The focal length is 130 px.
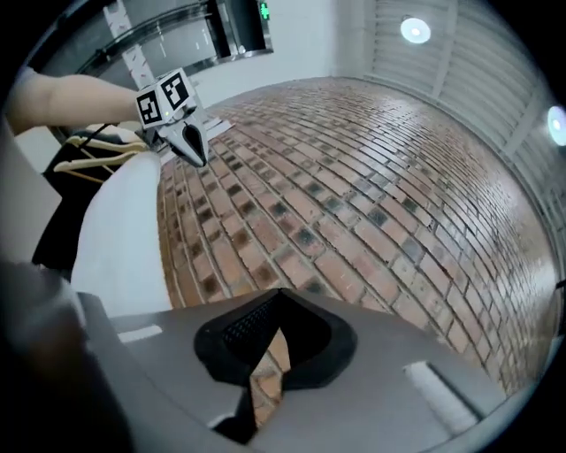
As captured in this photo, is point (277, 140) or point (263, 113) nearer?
point (277, 140)

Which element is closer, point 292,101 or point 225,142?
point 225,142

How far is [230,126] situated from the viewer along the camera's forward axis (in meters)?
0.717

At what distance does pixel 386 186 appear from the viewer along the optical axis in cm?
33.2

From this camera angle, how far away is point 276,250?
0.966 feet

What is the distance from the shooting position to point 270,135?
558 mm

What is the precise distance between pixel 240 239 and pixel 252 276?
0.097 meters

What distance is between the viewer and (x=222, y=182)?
43.8 centimetres

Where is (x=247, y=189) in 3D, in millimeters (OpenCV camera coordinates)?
(-107, -107, 400)

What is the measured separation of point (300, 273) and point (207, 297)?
21.9 centimetres

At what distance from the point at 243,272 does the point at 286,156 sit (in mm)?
409

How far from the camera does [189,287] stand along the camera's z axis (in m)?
0.278

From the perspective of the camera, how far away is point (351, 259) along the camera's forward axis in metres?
0.259

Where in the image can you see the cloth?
(124,229)

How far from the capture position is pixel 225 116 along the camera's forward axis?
895 millimetres

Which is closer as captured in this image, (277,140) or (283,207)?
(283,207)

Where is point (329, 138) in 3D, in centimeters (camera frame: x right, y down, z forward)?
(19.9, -35.9, 48.6)

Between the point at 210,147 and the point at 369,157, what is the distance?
0.746 meters
